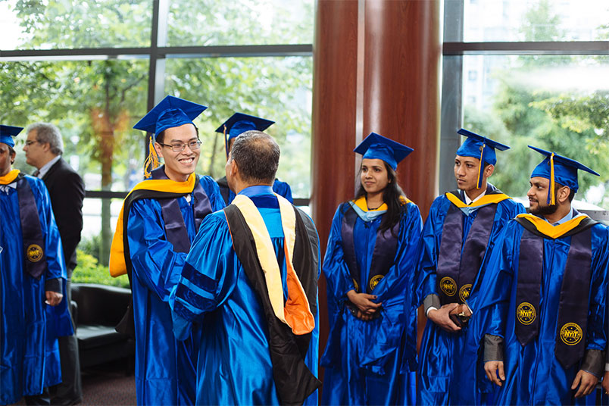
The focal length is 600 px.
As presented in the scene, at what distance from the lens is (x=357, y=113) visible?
423cm

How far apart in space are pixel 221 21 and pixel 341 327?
304cm

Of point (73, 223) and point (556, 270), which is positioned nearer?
point (556, 270)

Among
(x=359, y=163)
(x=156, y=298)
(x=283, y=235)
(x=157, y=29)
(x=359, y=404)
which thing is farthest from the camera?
(x=157, y=29)

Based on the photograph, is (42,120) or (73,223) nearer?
(73,223)

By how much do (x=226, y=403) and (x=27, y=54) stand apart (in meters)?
4.50

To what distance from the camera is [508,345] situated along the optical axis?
286 centimetres

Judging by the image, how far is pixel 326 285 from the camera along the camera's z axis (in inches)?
160

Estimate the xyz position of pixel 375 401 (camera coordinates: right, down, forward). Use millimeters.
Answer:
(420, 1180, 3539)

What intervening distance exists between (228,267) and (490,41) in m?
3.55

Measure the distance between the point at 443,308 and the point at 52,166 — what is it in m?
2.77

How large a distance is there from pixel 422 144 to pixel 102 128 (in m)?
2.98

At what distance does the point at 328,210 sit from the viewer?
14.3ft

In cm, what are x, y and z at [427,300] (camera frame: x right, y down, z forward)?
(69, 55, 337)

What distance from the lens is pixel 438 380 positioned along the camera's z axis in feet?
10.8

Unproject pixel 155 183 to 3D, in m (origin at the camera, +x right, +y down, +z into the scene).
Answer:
(-0.69, -0.09, 2.74)

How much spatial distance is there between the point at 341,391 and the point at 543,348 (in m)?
1.33

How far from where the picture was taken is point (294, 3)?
519cm

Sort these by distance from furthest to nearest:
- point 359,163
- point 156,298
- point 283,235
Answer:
point 359,163
point 156,298
point 283,235

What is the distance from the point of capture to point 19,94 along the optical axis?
221 inches

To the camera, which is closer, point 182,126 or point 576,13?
point 182,126

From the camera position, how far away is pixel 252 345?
2.09 meters

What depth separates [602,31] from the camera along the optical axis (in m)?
4.59
